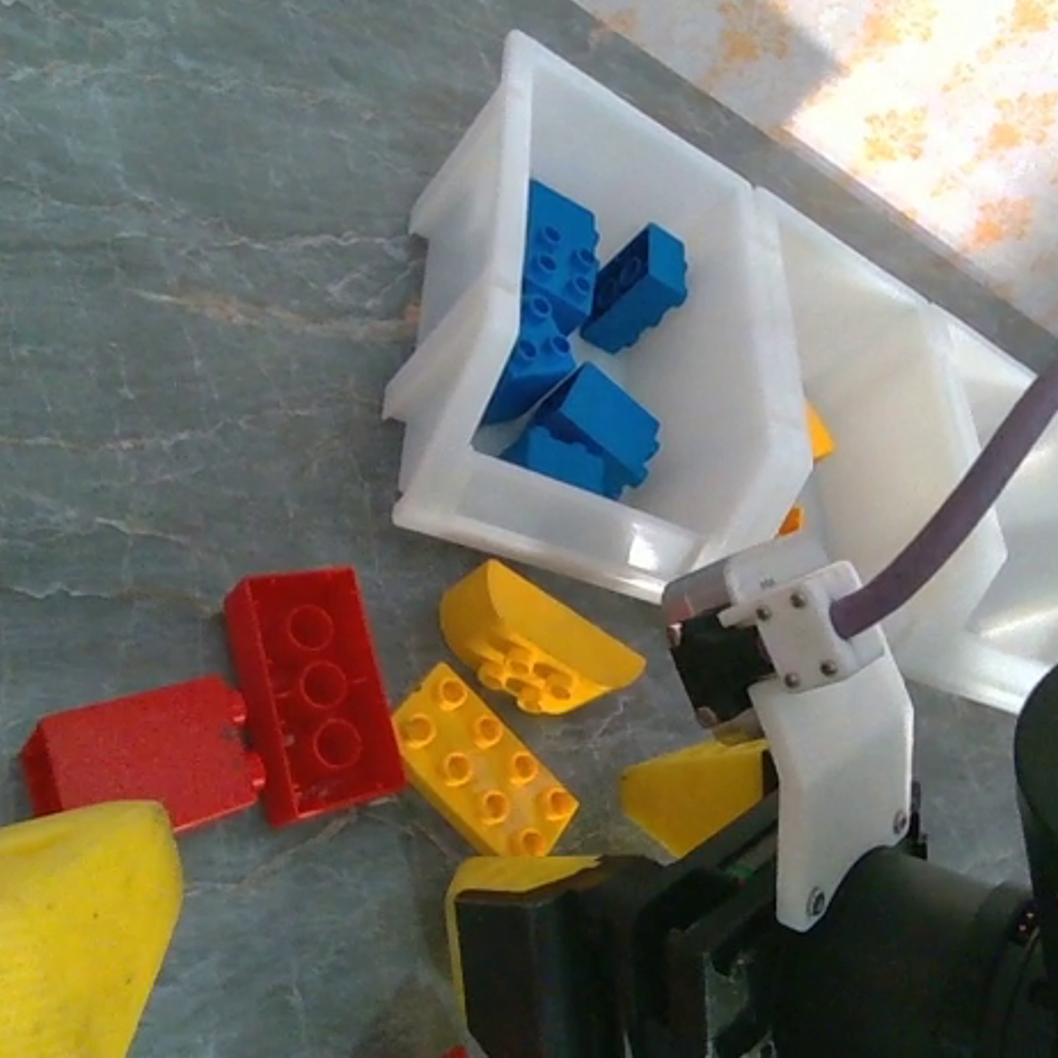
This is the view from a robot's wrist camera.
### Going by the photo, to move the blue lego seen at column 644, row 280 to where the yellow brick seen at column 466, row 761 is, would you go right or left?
left

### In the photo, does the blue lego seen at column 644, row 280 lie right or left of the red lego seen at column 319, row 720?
right

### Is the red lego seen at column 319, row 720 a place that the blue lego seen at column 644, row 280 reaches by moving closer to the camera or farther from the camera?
closer

